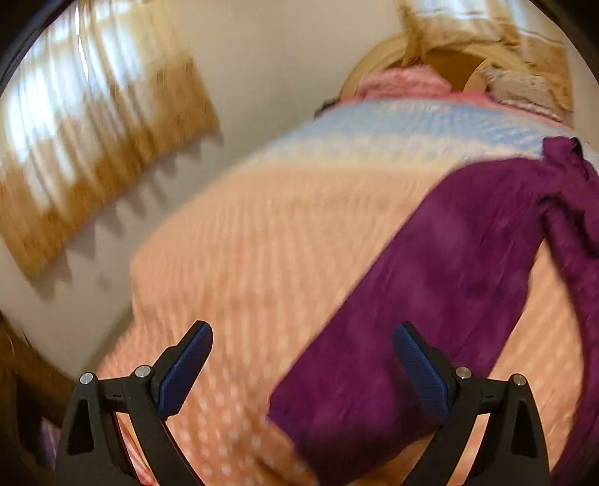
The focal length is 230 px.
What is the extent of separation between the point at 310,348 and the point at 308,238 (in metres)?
0.135

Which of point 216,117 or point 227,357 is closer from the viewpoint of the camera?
point 227,357

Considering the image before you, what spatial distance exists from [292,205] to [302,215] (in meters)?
0.035

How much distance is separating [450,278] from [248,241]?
23.2 centimetres

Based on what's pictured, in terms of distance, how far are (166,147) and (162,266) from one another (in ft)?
3.382

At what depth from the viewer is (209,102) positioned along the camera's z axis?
1.101 metres

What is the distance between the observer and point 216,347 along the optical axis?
18.3cm

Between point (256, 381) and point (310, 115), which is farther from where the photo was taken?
point (310, 115)

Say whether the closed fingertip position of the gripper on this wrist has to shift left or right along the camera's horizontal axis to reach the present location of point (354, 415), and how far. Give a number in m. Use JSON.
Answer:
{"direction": "right", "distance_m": 0.033}

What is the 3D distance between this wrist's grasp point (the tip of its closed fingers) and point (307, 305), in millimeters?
63

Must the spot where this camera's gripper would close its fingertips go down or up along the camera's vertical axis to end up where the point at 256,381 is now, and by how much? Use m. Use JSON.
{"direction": "down", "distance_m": 0.059}

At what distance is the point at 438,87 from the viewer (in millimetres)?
842

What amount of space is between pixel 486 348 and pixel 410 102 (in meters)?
1.103

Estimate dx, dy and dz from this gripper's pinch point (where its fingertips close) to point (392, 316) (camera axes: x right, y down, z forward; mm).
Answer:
(64, 6, 18)

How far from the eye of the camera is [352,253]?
224 mm

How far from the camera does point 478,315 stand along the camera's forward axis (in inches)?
4.45

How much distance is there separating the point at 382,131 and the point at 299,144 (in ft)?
0.754

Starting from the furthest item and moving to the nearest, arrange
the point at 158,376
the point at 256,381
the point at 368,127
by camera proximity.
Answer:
1. the point at 368,127
2. the point at 256,381
3. the point at 158,376

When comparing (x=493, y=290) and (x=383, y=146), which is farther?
(x=383, y=146)

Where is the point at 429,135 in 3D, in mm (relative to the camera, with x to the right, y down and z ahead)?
(307, -291, 432)

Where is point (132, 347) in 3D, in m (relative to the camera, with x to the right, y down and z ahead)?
(-0.248, 0.134, 0.255)

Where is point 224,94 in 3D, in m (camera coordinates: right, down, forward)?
(-0.514, -1.096, 1.215)

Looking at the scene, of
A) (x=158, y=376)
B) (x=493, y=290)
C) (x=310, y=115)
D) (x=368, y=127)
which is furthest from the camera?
(x=310, y=115)

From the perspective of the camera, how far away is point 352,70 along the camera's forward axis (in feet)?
4.300

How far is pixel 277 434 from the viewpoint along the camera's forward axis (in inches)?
4.88

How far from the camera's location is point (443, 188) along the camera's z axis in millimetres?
182

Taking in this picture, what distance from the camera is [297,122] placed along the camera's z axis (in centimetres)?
188.7
